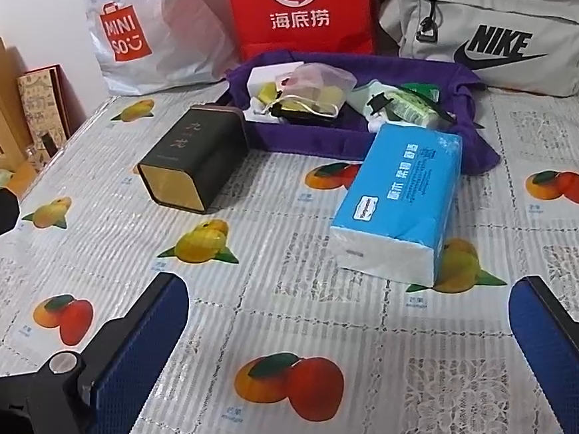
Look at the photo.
Is the claim 'the grey Nike bag at (527, 30) is not on the right side of the photo' correct? -> no
Suppose the image is mirrored across its vertical midline. Is the grey Nike bag at (527, 30) then left or right of centre? -> left
Should a rope on the blue tissue pack be pulled rightwards to centre it in the frame? -> no
